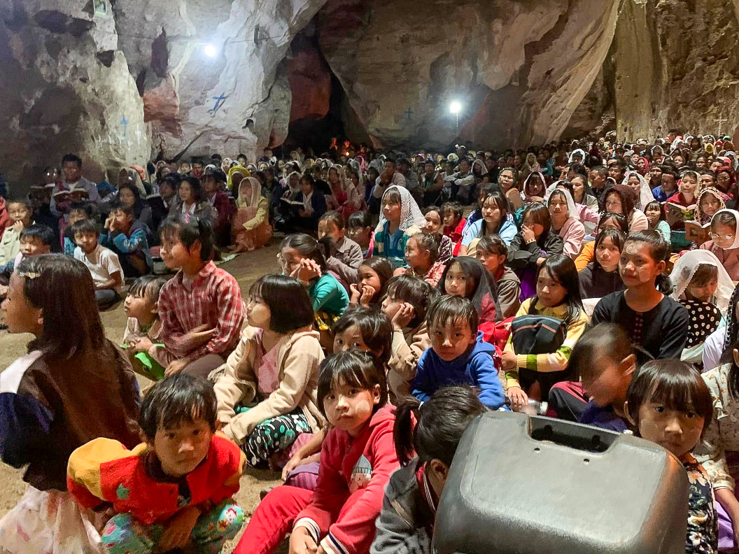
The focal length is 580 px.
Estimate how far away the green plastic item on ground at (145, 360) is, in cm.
327.7
